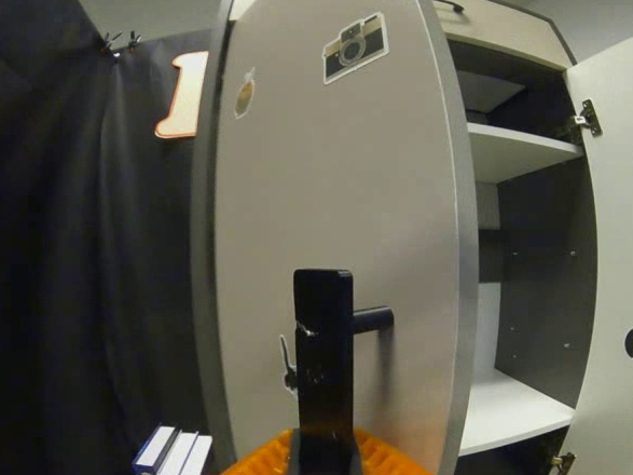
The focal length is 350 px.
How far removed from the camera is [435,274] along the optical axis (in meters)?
0.107

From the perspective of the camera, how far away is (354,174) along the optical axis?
14.3 cm

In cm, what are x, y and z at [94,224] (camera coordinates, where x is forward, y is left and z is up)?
(67.8, 51.0, 5.2)

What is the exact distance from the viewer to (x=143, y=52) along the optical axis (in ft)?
2.347

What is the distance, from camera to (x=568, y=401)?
0.352m

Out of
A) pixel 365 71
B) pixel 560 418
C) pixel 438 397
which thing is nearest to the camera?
pixel 438 397

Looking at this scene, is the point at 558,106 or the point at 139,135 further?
the point at 139,135

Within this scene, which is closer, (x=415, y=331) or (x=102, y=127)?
(x=415, y=331)

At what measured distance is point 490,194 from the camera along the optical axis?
56.7 cm

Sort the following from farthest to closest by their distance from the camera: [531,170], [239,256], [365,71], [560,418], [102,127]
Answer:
[102,127] → [531,170] → [560,418] → [239,256] → [365,71]

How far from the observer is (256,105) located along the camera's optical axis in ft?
0.738

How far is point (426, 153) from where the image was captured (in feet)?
0.372

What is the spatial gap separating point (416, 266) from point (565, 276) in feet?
1.451

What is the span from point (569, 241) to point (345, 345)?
18.42 inches

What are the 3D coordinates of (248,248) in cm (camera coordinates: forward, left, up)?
(21.8, 4.4, -0.8)

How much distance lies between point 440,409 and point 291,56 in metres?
0.226

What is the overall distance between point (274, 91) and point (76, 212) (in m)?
0.689

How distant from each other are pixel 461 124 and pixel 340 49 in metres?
0.089

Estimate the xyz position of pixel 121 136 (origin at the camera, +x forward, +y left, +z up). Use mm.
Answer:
(696, 458, 286)

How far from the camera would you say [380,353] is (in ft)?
0.399

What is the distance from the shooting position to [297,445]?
0.102 metres

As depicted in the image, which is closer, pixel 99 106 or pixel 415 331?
pixel 415 331

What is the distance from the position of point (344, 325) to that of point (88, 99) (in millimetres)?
947
